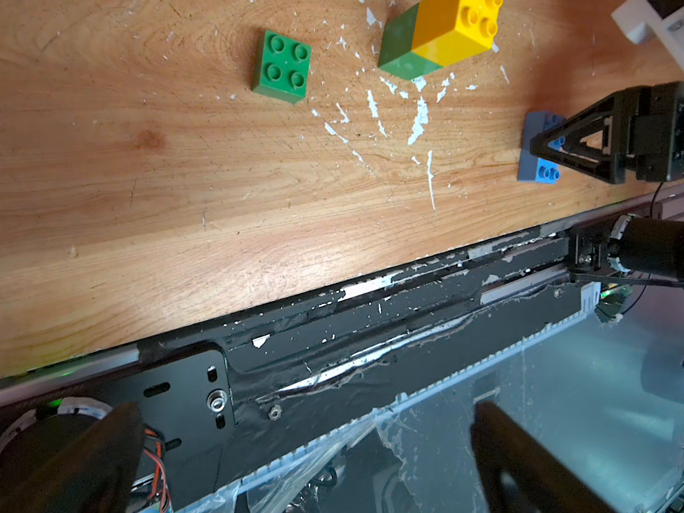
Ignoring left-right and up-down, how far ahead of the fingers along the gripper's pointing direction is the blue brick at (536, 171)? No need to be exact. Spell it out.
Answer:
Ten inches
Ignoring left-right and up-down, how far ahead of the fingers along the gripper's pointing direction is the yellow brick at (457, 21)? No need to be exact. Spell it out.
Answer:
Six inches
Ignoring left-right and up-down, how far ahead of the fingers along the gripper's pointing direction is the green brick at (281, 73)? No need to be exact. Spell it out.
Answer:
Six inches
What is the two-direction offset between the gripper axis and the green brick at (281, 73)? No need to be exact. Spell it out.
Answer:
One inch to the left, three inches up
If I wanted my jaws lined up with the yellow brick at (457, 21), how far would I slide sideways? No need to be exact. Spell it out.
Answer:
Three inches to the right
With respect to the gripper, is the blue brick at (536, 171) located on the left or on the right?
Answer:
Right
